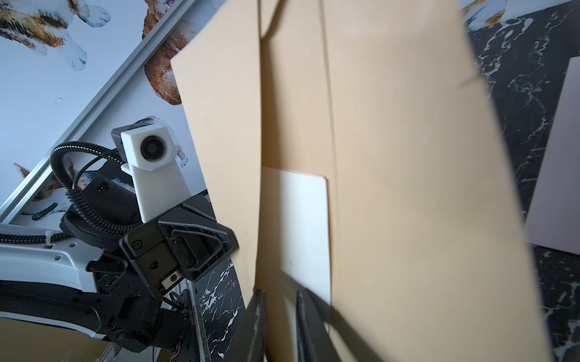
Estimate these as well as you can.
1. To aim at the envelope, must I shift up or down in what my camera sees?
up
2. lateral offset of the envelope from the gripper fingers in centimeters?
1.5 right
